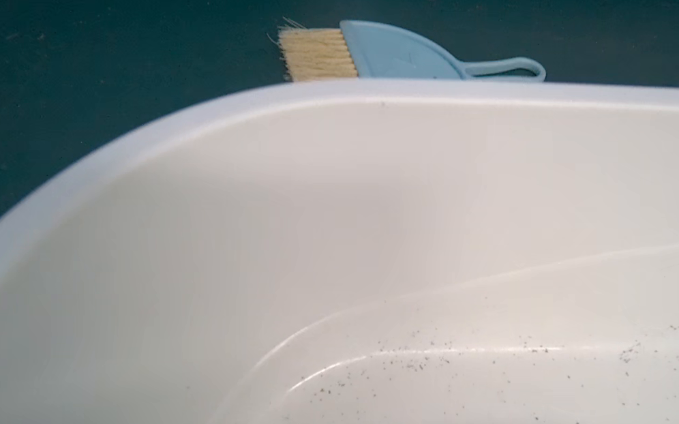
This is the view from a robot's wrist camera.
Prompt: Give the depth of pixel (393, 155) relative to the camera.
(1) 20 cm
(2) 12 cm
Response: (2) 12 cm

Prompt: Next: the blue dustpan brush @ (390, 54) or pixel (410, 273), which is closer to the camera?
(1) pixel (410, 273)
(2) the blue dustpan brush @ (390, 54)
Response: (1) pixel (410, 273)

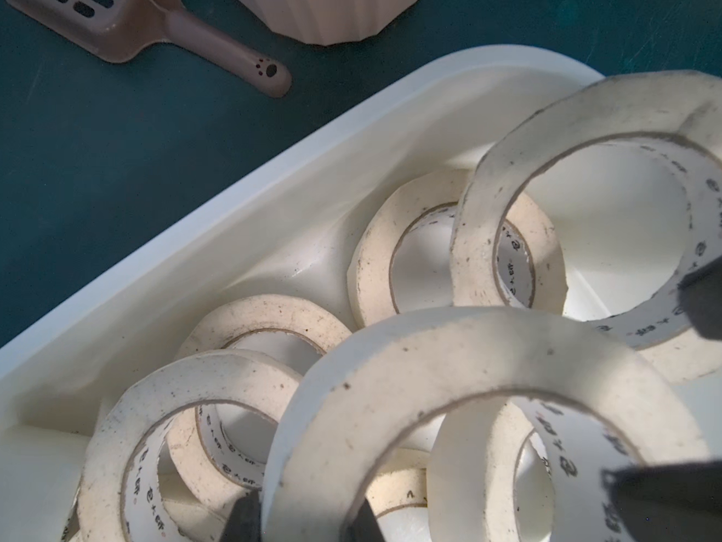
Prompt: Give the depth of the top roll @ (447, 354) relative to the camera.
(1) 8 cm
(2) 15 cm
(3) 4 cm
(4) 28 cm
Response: (1) 8 cm

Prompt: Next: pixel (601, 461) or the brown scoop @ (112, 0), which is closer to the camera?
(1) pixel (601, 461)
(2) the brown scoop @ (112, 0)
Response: (1) pixel (601, 461)

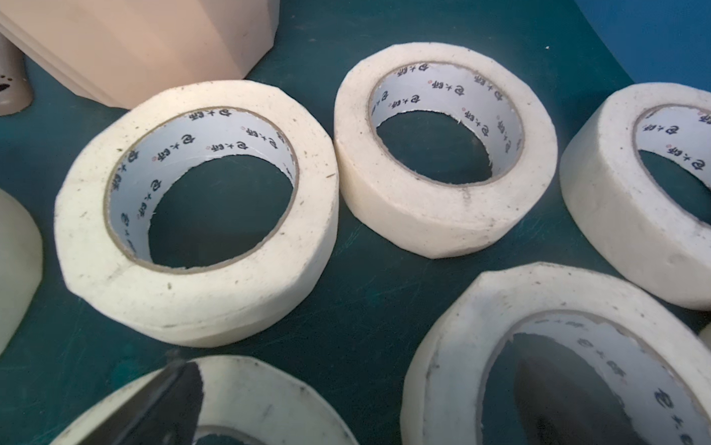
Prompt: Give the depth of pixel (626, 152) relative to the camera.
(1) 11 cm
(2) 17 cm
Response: (2) 17 cm

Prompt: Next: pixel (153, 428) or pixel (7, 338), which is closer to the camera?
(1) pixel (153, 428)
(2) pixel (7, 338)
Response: (1) pixel (153, 428)

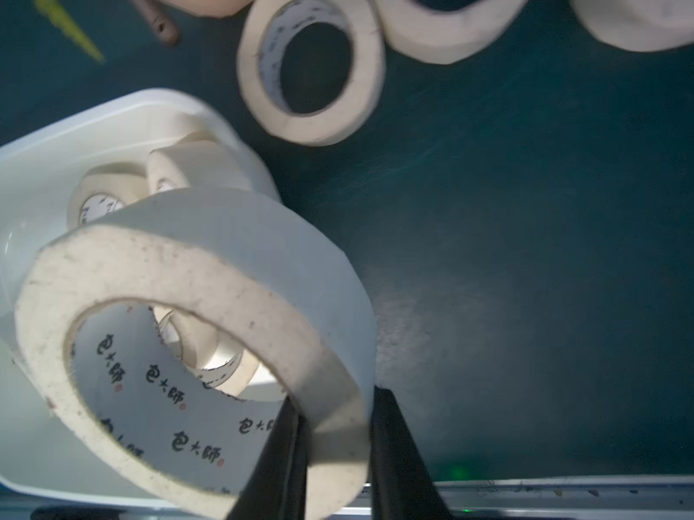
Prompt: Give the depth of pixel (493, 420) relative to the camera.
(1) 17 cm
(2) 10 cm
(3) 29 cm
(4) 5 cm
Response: (3) 29 cm

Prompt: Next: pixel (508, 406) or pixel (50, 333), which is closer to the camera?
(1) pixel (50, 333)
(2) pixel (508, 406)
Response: (1) pixel (50, 333)

